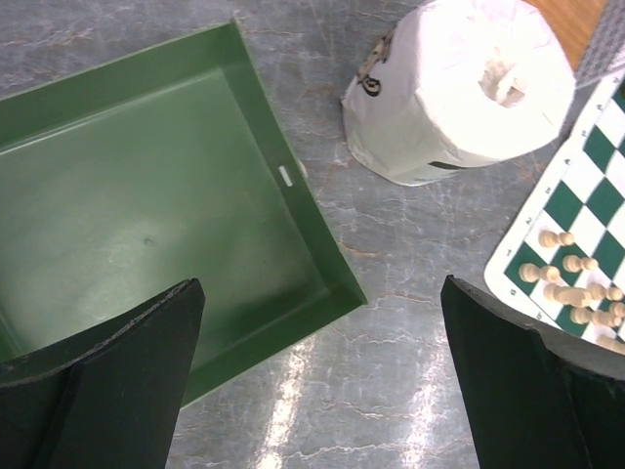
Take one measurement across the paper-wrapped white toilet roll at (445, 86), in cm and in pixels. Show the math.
Actual size ≈ 14.1 cm
Edge pixels: (344, 117), (563, 51)
Apparent size = √((563 − 344)² + (117 − 51)²) = 229 px
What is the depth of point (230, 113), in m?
0.292
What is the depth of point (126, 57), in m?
0.219
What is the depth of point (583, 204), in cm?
40.0
